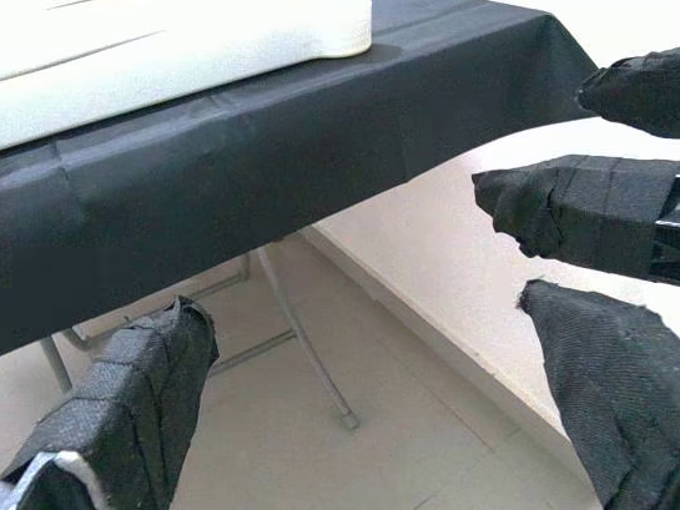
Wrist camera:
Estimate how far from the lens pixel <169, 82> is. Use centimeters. 40.3
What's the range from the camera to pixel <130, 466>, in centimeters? 6.9
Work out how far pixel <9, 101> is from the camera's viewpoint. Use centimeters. 36.7
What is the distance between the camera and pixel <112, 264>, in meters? 0.366
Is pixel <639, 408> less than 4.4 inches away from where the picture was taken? yes
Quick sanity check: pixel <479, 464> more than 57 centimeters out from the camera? yes
